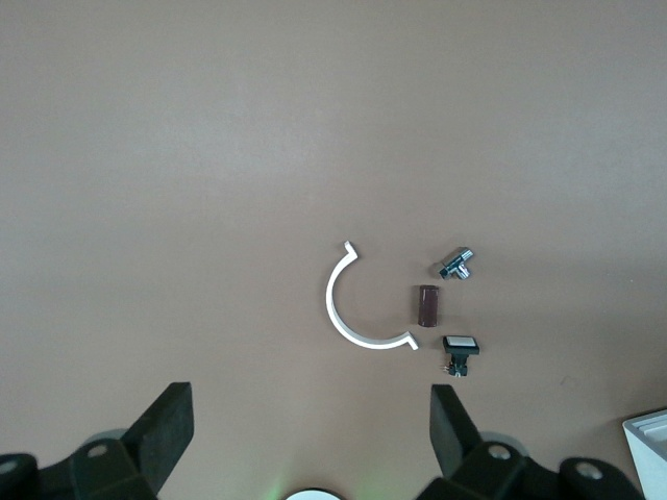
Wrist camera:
estimated depth of point (x=146, y=171) = 25.5 inches
distance from camera to point (x=448, y=313) = 25.3 inches
point (x=403, y=141) depth estimate = 23.9 inches
point-to-point distance point (x=421, y=232)–point (x=448, y=313) = 5.3 inches
camera depth of point (x=421, y=232) = 24.7 inches
